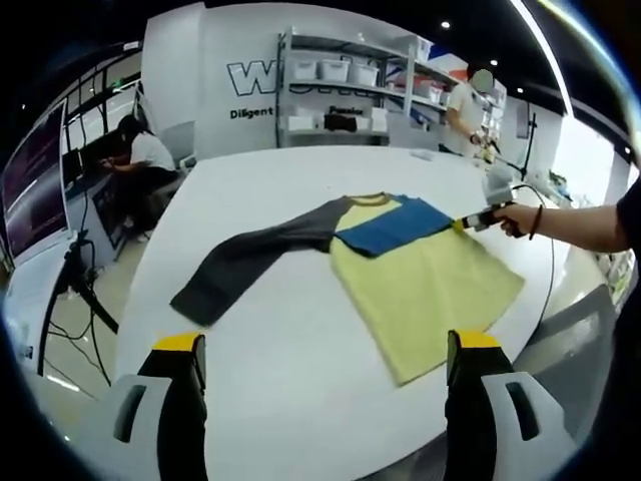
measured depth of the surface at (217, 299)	27.3 cm
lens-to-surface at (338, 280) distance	32.0 cm
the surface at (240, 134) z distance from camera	223.4 cm
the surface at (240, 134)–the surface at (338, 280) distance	257.4 cm
